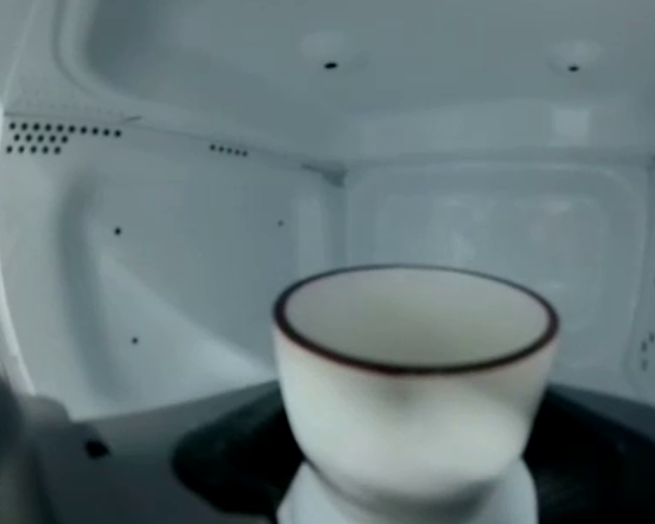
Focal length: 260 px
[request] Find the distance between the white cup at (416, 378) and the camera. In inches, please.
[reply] Maybe 1.6 inches.
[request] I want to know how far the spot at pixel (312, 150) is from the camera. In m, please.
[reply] It's 0.224 meters away.
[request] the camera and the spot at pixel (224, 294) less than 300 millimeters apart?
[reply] yes
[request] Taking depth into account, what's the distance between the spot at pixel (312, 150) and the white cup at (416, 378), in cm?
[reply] About 22.0 centimeters.
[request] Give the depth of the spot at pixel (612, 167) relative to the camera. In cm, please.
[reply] That's 11.1 centimeters.
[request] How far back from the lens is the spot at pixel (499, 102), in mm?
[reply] 127 millimeters from the camera.
